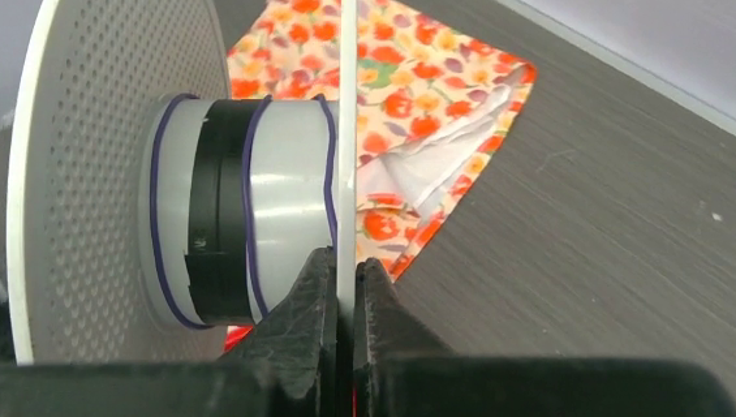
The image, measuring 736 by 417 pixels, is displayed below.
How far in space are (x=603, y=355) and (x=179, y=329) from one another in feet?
1.443

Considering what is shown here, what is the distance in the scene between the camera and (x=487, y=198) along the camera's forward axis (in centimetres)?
61.1

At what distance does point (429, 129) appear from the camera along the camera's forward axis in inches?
25.54

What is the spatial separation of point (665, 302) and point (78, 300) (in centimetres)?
53.7

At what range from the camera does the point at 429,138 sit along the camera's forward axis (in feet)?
2.115

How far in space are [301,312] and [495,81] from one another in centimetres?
61.8

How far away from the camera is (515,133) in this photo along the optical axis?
2.143 feet

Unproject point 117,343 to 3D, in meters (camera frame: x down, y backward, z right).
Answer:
(0.036, -0.148, -0.066)

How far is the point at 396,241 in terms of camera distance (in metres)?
0.589

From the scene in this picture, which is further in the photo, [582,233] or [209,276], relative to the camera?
[582,233]

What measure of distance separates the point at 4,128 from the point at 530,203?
0.684 meters

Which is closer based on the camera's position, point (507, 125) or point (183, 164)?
point (183, 164)

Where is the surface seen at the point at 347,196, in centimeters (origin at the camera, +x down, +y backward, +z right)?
(-0.2, -11.0, -0.4)

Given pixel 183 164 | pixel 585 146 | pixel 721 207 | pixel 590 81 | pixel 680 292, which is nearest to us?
pixel 183 164

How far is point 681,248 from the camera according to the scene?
1.833 ft

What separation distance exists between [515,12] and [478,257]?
0.372 metres

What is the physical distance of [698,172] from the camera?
1.970ft

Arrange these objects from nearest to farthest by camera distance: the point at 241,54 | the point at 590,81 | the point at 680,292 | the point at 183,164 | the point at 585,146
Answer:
the point at 183,164 → the point at 680,292 → the point at 585,146 → the point at 590,81 → the point at 241,54

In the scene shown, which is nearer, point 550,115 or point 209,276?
point 209,276

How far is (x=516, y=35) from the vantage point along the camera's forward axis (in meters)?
0.733

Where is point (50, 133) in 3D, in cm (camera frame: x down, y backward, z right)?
(-1.5, -11.4, -6.5)

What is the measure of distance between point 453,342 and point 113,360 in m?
0.425

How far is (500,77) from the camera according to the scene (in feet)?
2.209
